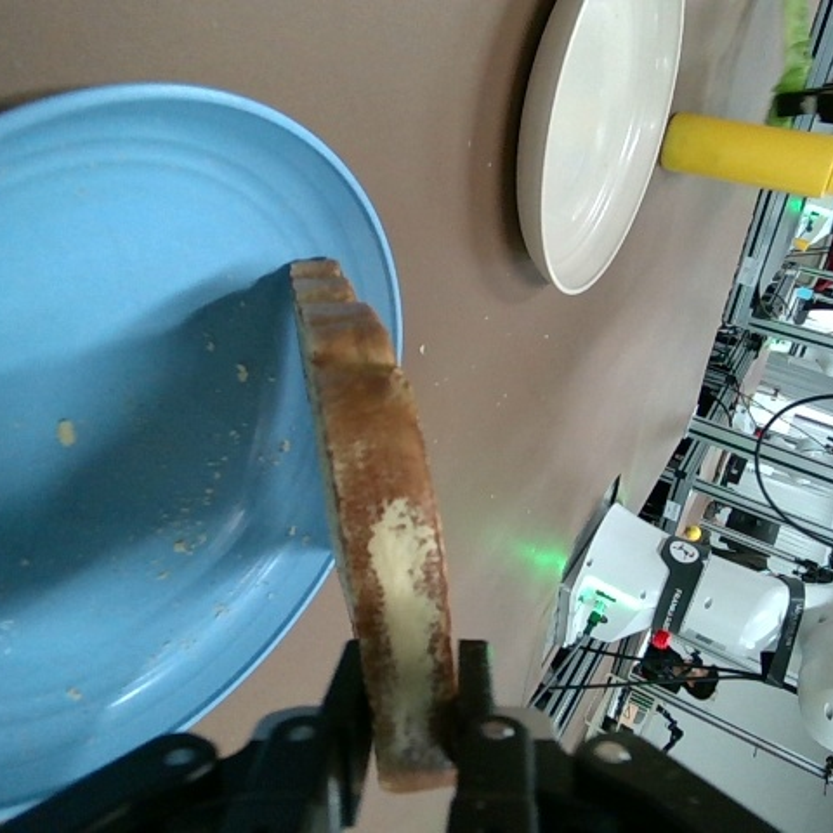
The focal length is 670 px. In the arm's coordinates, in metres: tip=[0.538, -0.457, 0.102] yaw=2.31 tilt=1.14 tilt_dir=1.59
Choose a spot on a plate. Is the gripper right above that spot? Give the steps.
Plate: at (113, 528)
Going straight down, the gripper lands at: (142, 518)
Offset right in the picture ≈ -0.008 m
Offset up in the picture ≈ 0.005 m
Picture right, in the arm's axes = (cos(yaw), sin(yaw)) = (cos(2.31), sin(2.31)) = (-0.674, 0.739)
Picture up, in the arm's axes = (-sin(yaw), cos(yaw)) = (-0.739, -0.674)
Move = offset right * picture right + offset up * picture up = -0.008 * (-0.674, 0.739) + 0.005 * (-0.739, -0.674) = (0.002, -0.009) m
New position = tip + move = (0.538, -0.457) + (0.002, -0.009) = (0.540, -0.466) m
Length of the move = sqrt(0.002^2 + (-0.009)^2) = 0.009 m
Lined up (within 0.02 m)? 0.009 < 0.02, so yes
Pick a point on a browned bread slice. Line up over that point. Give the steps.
Browned bread slice: at (384, 516)
Going straight down, the gripper lands at: (142, 518)
Offset right in the picture ≈ -0.003 m
Offset up in the picture ≈ 0.064 m
Picture right, in the arm's axes = (cos(yaw), sin(yaw)) = (cos(2.31), sin(2.31)) = (-0.674, 0.739)
Picture up, in the arm's axes = (-sin(yaw), cos(yaw)) = (-0.739, -0.674)
Move = offset right * picture right + offset up * picture up = -0.003 * (-0.674, 0.739) + 0.064 * (-0.739, -0.674) = (-0.045, -0.045) m
New position = tip + move = (0.538, -0.457) + (-0.045, -0.045) = (0.493, -0.502) m
Length of the move = sqrt((-0.045)^2 + (-0.045)^2) = 0.064 m
Lined up before moving (within 0.02 m)? 0.064 >= 0.02, so no
